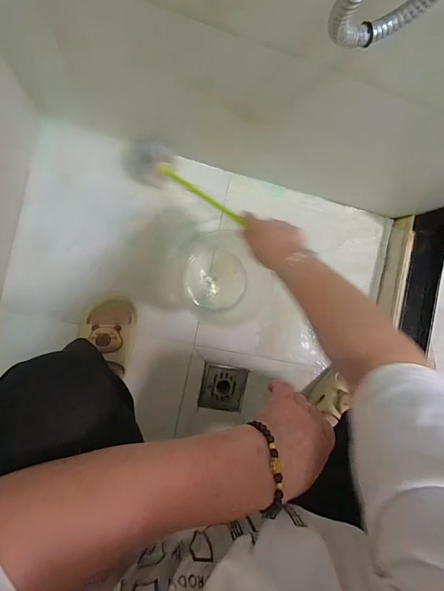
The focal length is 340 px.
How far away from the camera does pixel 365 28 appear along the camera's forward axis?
0.837 ft

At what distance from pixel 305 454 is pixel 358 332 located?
0.134 m

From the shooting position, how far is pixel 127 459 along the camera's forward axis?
0.239m

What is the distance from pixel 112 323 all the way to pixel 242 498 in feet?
1.620

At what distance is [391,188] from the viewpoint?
720 millimetres

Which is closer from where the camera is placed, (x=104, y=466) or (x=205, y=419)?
(x=104, y=466)

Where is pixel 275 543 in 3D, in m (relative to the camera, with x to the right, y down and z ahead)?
(0.039, 0.179, 0.246)

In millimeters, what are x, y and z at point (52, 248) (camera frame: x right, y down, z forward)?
(-341, -94, 680)

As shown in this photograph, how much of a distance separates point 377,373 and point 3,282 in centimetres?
66.6

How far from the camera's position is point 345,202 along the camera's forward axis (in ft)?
2.634

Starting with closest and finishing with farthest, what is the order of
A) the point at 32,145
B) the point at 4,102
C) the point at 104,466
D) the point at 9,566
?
the point at 9,566 → the point at 104,466 → the point at 4,102 → the point at 32,145

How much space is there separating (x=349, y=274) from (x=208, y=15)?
24.21 inches

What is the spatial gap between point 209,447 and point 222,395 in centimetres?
52.5

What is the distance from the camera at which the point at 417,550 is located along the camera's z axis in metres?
0.188

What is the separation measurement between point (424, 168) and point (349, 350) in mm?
477

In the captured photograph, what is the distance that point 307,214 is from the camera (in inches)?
31.20

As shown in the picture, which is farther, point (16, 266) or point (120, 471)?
point (16, 266)

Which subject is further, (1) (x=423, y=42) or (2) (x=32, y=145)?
(2) (x=32, y=145)

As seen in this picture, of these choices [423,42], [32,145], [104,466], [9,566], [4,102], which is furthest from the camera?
[32,145]

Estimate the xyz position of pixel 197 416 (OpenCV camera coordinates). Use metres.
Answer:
(-0.055, 0.268, 0.748)

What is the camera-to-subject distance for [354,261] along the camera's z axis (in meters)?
0.814

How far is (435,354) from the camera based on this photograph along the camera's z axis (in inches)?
32.66

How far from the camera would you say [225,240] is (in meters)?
0.741
